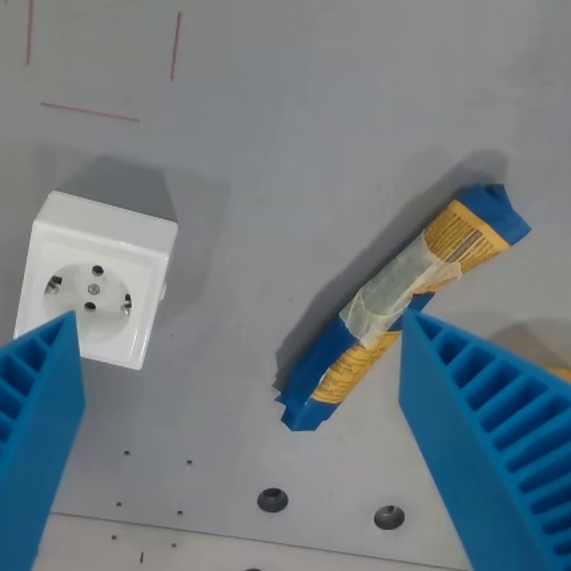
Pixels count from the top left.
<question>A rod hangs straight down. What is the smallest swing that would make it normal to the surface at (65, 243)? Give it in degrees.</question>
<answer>approximately 8 degrees</answer>
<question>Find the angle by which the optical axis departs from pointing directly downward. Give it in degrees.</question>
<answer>approximately 22 degrees</answer>
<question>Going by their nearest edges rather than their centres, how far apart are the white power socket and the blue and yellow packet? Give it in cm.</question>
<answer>approximately 7.3 centimeters</answer>
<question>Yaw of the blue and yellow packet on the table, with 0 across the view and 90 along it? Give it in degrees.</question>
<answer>approximately 49 degrees</answer>
